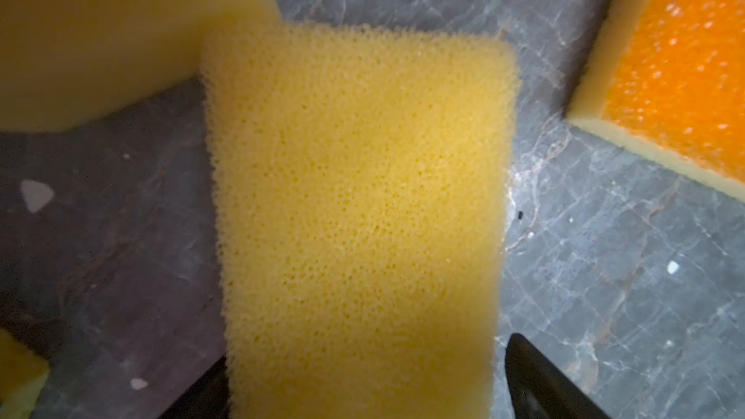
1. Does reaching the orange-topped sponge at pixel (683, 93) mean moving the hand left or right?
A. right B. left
A. right
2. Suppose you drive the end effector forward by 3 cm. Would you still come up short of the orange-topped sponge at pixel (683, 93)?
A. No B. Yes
A. No
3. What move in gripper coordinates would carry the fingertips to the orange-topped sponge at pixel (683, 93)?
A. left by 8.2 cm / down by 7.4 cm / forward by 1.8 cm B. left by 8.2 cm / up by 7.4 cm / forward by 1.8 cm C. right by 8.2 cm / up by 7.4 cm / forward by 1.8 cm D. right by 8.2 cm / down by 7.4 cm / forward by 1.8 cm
C. right by 8.2 cm / up by 7.4 cm / forward by 1.8 cm
